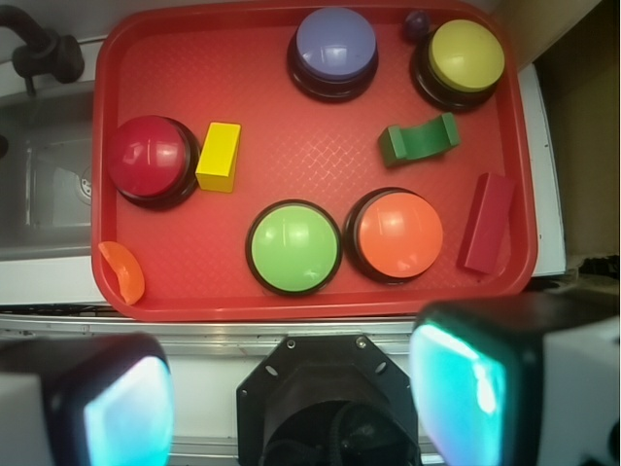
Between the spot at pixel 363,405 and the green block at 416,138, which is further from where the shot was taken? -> green block at 416,138
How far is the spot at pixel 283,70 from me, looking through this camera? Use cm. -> 31.1
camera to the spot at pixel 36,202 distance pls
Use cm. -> 28.9
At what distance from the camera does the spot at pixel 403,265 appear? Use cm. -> 27.0
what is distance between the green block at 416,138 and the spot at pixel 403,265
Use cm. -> 11.8
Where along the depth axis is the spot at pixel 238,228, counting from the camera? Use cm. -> 29.5
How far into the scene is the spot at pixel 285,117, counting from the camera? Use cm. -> 30.7
